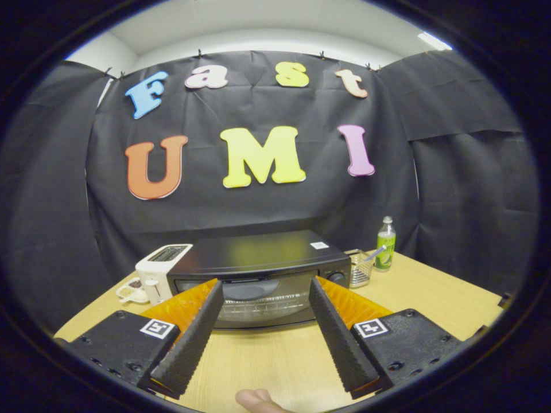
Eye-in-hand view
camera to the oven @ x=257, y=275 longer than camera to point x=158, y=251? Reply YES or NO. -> NO.
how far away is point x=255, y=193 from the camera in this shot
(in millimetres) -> Estimated at 766 millimetres.
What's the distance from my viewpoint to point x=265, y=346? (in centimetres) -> 25.6 centimetres, roughly.
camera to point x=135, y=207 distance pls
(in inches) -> It's about 25.8 inches away.
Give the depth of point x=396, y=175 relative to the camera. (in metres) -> It's roughly 0.888 metres from the lens.
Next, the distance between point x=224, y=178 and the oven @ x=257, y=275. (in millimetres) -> That's roughly 571 millimetres.
